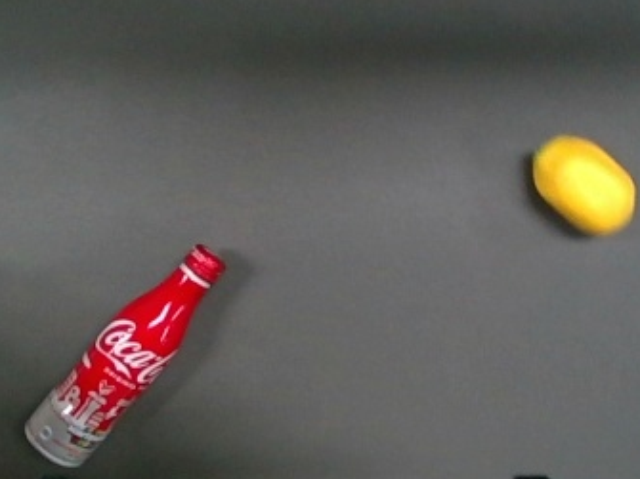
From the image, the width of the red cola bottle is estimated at 52 mm.
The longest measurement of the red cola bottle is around 196 mm.
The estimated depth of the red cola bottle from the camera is 528 mm.
